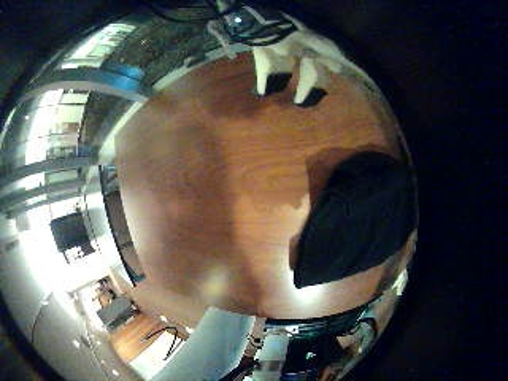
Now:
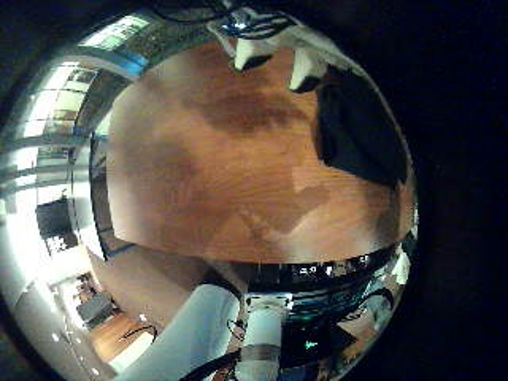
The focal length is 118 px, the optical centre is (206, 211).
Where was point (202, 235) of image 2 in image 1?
[233, 302]
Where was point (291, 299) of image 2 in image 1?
[297, 327]
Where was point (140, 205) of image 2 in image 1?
[172, 269]
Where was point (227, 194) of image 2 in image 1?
[257, 283]
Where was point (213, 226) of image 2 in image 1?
[243, 299]
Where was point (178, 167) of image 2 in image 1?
[210, 254]
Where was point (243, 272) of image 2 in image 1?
hidden
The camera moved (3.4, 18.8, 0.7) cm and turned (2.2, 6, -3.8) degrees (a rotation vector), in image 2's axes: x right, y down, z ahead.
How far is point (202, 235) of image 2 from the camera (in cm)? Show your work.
In image 1: (233, 302)
Lens distortion: too large to triangulate
Estimated depth ≈ 23.3 cm
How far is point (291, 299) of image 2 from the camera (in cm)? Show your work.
In image 1: (297, 327)
Lens distortion: too large to triangulate
Estimated depth ≈ 21.8 cm
